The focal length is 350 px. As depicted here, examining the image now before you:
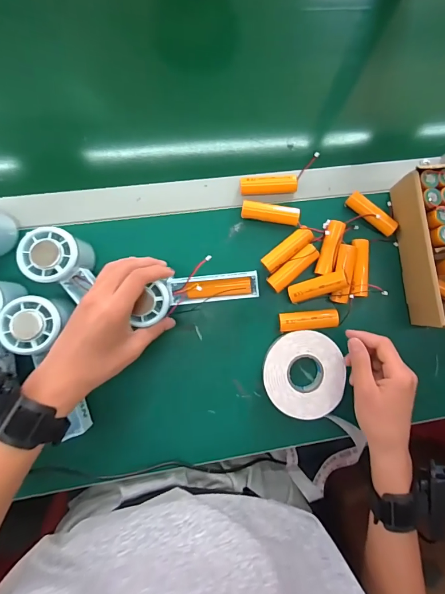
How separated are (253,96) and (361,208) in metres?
0.849

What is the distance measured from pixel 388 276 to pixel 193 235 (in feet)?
0.852

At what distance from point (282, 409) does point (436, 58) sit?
52.86 inches

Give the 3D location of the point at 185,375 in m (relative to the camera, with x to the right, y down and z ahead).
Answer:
(-0.037, 0.086, 0.439)

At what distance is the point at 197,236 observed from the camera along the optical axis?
44.6 cm

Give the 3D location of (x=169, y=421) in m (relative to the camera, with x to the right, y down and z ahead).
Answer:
(-0.056, 0.139, 0.450)

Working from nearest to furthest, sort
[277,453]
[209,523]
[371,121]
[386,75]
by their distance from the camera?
[209,523] → [277,453] → [386,75] → [371,121]

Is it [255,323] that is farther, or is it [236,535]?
[255,323]

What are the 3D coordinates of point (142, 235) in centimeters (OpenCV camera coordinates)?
(-9.5, -8.3, 45.5)

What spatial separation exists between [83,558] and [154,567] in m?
0.075

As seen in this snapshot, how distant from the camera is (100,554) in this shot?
0.359 metres

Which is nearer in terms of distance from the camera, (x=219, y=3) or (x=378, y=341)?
(x=378, y=341)

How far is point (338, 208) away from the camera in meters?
0.429

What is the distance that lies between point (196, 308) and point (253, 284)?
0.286 ft

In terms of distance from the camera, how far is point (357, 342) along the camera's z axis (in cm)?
38.0

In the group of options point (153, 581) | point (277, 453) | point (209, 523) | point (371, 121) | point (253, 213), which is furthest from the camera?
point (371, 121)

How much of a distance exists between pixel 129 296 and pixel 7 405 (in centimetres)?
12.7

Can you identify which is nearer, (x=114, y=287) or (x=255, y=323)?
(x=114, y=287)

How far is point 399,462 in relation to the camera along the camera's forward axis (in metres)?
0.347

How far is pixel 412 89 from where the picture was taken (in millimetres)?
1163

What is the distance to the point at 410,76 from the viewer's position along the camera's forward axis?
1.149 m

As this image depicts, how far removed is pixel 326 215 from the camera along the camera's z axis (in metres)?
0.435

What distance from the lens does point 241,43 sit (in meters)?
0.961
